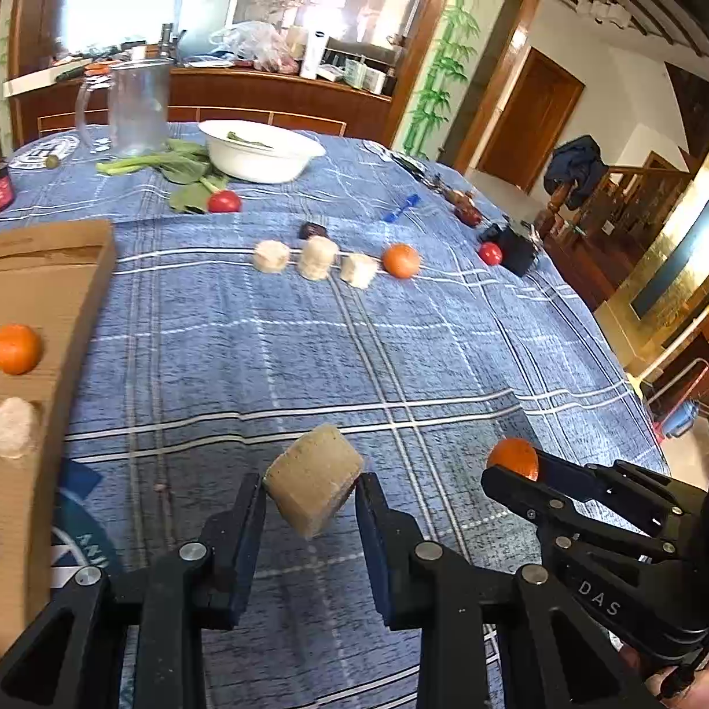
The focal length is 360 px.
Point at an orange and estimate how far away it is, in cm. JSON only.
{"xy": [513, 453], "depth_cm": 16.7}
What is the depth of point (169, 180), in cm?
33.9
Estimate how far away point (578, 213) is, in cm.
220.3
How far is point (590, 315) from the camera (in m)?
0.38
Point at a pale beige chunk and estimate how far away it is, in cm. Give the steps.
Location: (311, 479)
Opposite edges: (280, 512), (351, 445)
Size in pixels = sqrt((351 - 280)**2 + (512 - 445)**2) = 98 px
Physical size ~ 3.1 cm
Depth = focal length * physical size / size in pixels = 360 * 3.1 / 98 = 11.4 cm
